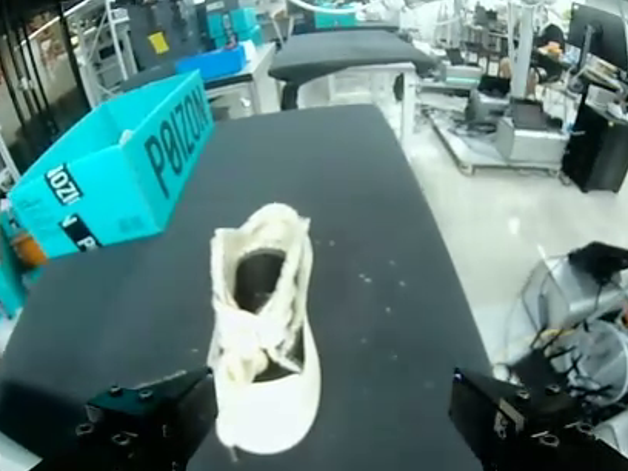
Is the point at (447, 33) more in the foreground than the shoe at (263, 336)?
No
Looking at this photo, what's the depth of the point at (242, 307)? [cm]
26.3 cm
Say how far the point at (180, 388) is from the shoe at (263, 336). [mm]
150 mm
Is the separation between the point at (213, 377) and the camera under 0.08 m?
No
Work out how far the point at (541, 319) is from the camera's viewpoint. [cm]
84.7 cm
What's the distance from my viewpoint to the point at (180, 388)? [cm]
8.2 cm
